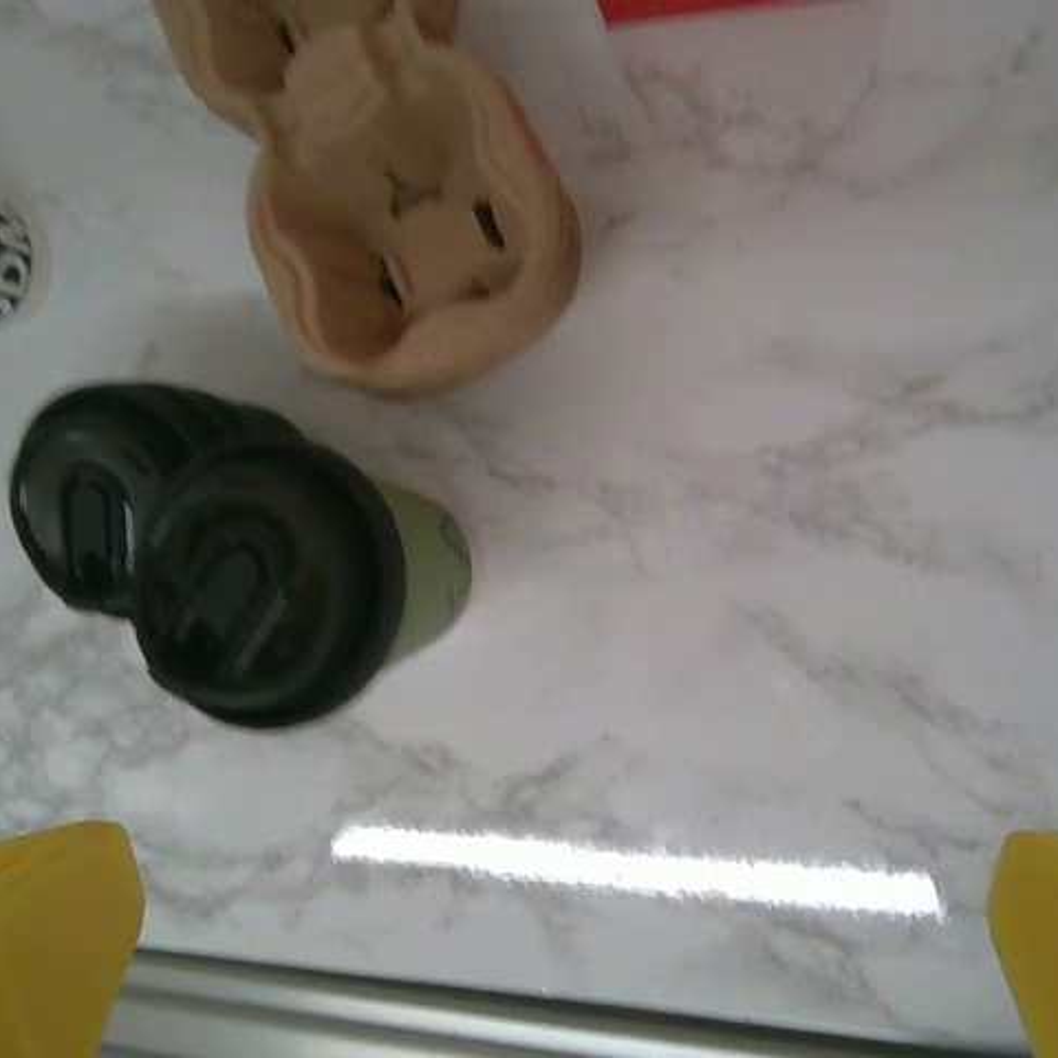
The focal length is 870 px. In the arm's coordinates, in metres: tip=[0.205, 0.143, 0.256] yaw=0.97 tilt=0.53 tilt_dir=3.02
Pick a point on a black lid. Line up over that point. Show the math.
Black lid: pixel (267, 600)
Where the gripper would land: (735, 653)
Offset right in the picture ≈ -0.120 m
Offset up in the picture ≈ 0.023 m
Picture right, in the arm's axes = (cos(yaw), sin(yaw)) = (cos(0.97), sin(0.97)) = (0.565, 0.825)
Picture up, in the arm's axes = (-sin(yaw), cos(yaw)) = (-0.825, 0.565)
Move = offset right × picture right + offset up × picture up = -0.120 × (0.565, 0.825) + 0.023 × (-0.825, 0.565) = (-0.087, -0.086) m
Goal = tip + move = (0.205, 0.143) + (-0.087, -0.086) = (0.118, 0.057) m
Distance to move = √((-0.087)² + (-0.086)²) = 0.122 m
Lined up before moving (within 0.02 m)? 0.122 ≥ 0.02, so no
